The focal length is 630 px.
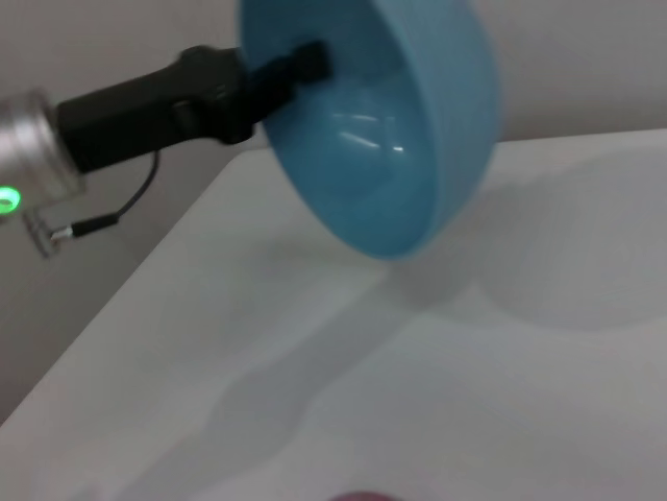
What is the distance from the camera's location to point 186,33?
2.177 ft
